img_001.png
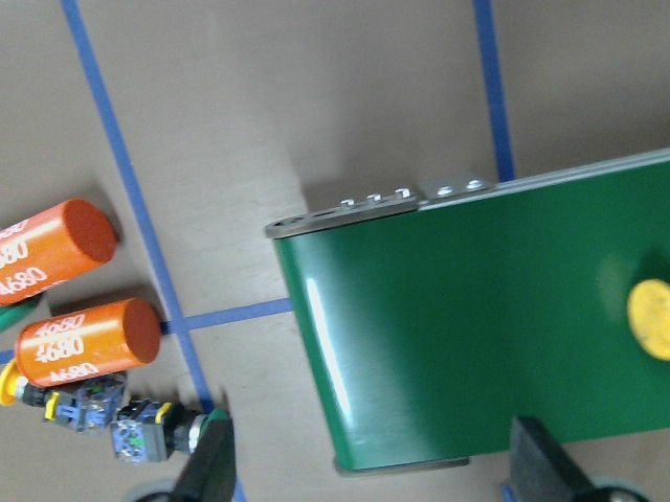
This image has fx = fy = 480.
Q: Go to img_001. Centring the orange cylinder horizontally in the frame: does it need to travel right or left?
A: Right.
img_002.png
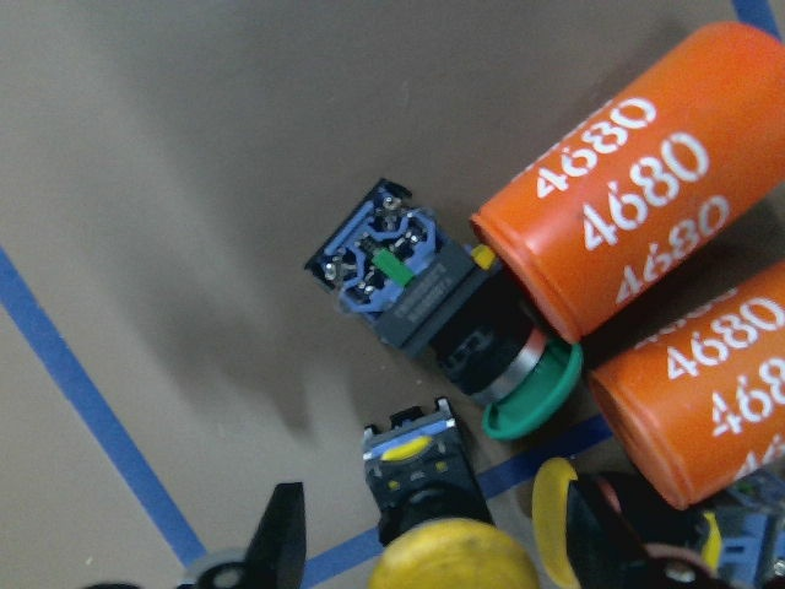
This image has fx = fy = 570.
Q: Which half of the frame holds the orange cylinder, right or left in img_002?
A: Right.
